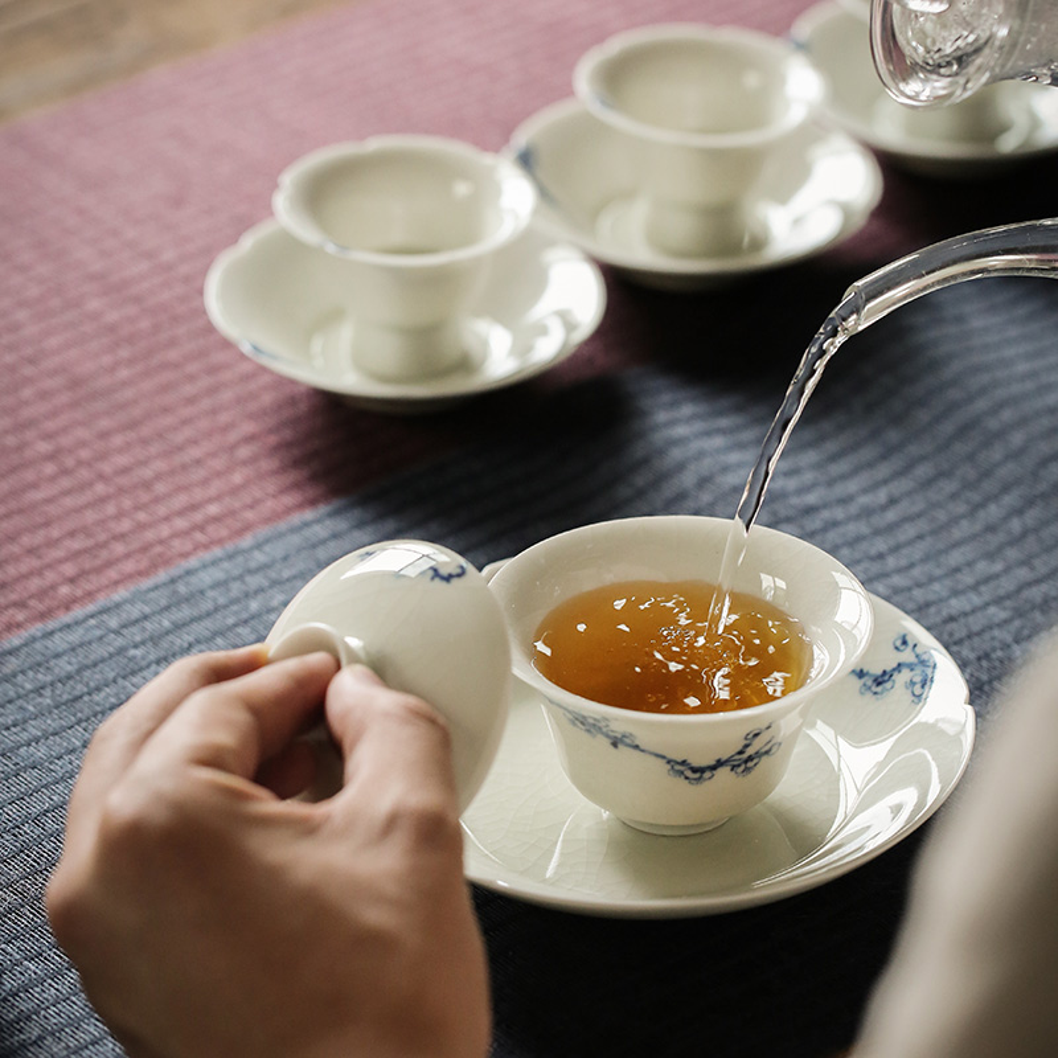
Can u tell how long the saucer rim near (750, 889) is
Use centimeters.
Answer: 11.4 cm.
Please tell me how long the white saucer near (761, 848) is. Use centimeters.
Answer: 12.7 cm.
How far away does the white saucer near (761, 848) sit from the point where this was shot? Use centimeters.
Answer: 49.9 cm.
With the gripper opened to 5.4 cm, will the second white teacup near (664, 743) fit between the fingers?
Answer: No.
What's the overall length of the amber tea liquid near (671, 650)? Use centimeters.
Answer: 6.7 cm.
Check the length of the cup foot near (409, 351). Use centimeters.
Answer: 3.8 cm.
